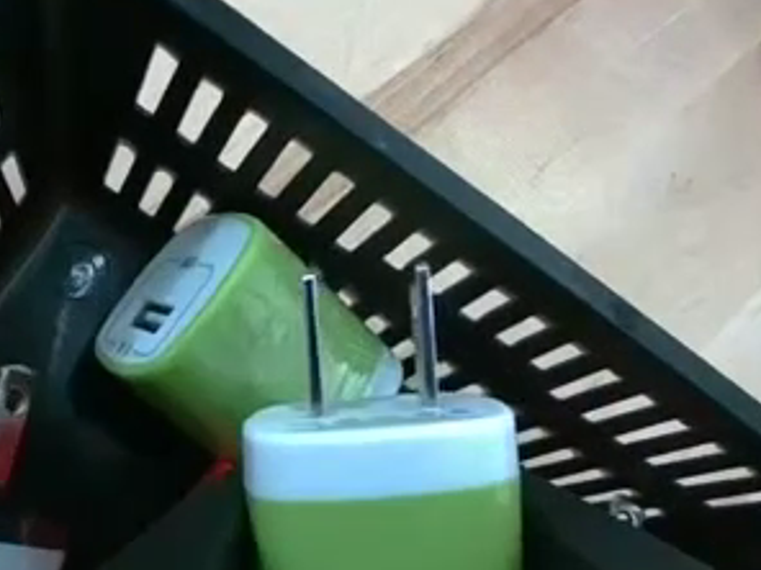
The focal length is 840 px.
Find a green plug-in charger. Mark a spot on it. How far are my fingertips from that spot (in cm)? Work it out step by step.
Where the fingertips would meet: pixel (382, 500), depth ~ 11.0 cm
Green plug-in charger: pixel (381, 476), depth ~ 8.3 cm
Ahead = object depth - fingertip depth = 8.3 - 11.0 = -2.7 cm
Right of the fingertips ~ -0.2 cm
Down from the fingertips ~ -0.7 cm
Straight-line distance = sqrt(ahead**2 + right**2 + down**2) = sqrt((-2.7)**2 + (-0.2)**2 + (-0.7)**2) = 2.8 cm
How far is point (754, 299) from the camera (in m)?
0.192
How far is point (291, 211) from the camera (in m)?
0.121
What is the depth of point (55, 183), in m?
0.138
